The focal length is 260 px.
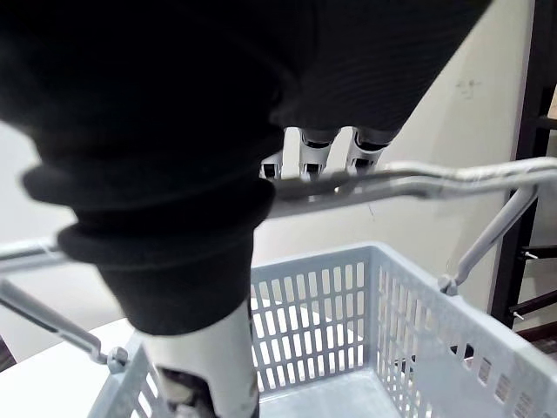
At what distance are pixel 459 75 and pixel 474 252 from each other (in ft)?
1.79

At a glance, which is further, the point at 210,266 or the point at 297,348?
the point at 297,348

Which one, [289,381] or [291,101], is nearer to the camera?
[291,101]

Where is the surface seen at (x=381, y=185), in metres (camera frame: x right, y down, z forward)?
(0.041, -0.012, 0.098)

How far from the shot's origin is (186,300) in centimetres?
7.3

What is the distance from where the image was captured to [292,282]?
308mm

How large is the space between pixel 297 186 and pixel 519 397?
168mm

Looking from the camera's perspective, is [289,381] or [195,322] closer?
[195,322]

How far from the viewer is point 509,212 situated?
10.9cm

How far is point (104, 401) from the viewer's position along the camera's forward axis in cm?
15.6

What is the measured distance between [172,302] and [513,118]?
0.79 m

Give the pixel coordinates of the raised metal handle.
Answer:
(436,178)

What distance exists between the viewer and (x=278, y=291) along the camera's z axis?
29.8 cm

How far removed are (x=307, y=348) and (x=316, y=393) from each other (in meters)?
0.06

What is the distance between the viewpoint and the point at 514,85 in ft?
1.83

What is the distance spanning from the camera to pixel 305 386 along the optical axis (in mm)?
324

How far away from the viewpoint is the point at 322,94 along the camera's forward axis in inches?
2.58

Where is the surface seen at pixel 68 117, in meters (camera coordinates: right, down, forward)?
(-0.036, -0.018, 0.046)
